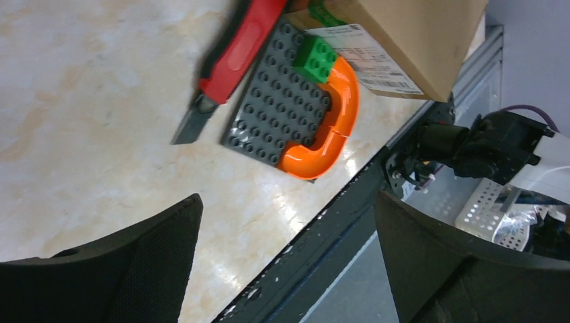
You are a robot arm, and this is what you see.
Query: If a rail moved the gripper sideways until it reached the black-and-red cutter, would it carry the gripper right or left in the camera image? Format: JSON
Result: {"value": "left"}
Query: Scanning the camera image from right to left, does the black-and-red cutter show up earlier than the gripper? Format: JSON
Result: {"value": "no"}
